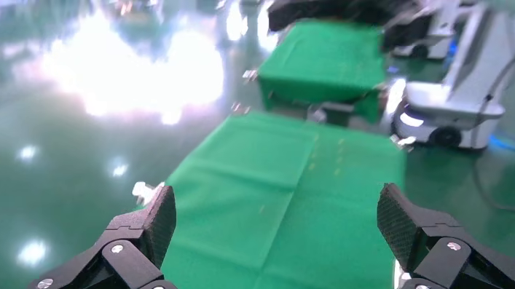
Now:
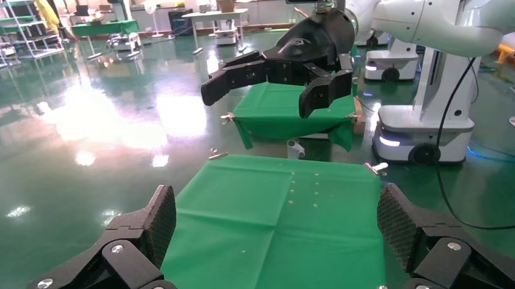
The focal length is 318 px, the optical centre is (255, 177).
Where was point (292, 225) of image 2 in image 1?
[312, 189]
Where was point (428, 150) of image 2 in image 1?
[450, 133]
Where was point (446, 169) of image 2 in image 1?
[464, 155]
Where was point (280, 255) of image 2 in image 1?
[298, 216]
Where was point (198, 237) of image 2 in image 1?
[216, 190]
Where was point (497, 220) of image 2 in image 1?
[510, 212]
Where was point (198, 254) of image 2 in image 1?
[215, 207]
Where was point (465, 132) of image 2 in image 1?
[493, 118]
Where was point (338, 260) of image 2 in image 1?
[357, 228]
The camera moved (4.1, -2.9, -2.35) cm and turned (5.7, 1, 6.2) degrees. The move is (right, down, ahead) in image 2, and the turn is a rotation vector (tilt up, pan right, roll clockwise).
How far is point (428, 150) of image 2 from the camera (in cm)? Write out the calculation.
Match in image 1: (450, 133)
Lens distortion: small
Corrected for the turn = (450, 133) rotated by (-5.7, -1, -6.2) degrees = (436, 145)
Shift in x = 436 − 428 = 8 px, too small to triangulate
Estimated depth ≈ 204.6 cm
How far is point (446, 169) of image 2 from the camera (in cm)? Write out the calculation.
Match in image 1: (464, 155)
Lens distortion: small
Corrected for the turn = (464, 155) rotated by (-5.7, -1, -6.2) degrees = (453, 165)
Shift in x = 453 − 446 = 7 px, too small to triangulate
Estimated depth ≈ 207.5 cm
